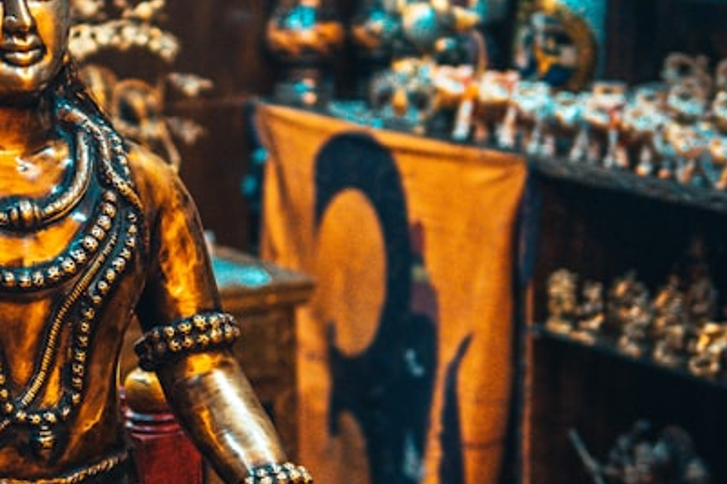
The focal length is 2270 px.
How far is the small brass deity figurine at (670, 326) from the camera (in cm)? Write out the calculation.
Endpoints: (676, 275), (666, 366)
True span ≈ 16.7 cm
Span in pixels = sqrt((676 - 666)^2 + (366 - 275)^2) = 92 px
Depth = focal length * true span / span in pixels = 2270 * 16.7 / 92 = 412.1 cm
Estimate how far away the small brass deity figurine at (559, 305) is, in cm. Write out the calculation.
Endpoints: (562, 269), (560, 333)
True span ≈ 12.3 cm
Span in pixels = sqrt((562 - 560)^2 + (333 - 269)^2) = 64 px
Depth = focal length * true span / span in pixels = 2270 * 12.3 / 64 = 436.3 cm
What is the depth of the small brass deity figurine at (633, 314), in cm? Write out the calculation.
Endpoints: (629, 272), (637, 356)
True span ≈ 15.8 cm
Span in pixels = sqrt((637 - 629)^2 + (356 - 272)^2) = 84 px
Depth = focal length * true span / span in pixels = 2270 * 15.8 / 84 = 427.0 cm
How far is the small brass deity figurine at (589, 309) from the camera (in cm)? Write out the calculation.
Endpoints: (592, 279), (589, 338)
True span ≈ 11.3 cm
Span in pixels = sqrt((592 - 589)^2 + (338 - 279)^2) = 59 px
Depth = focal length * true span / span in pixels = 2270 * 11.3 / 59 = 434.8 cm
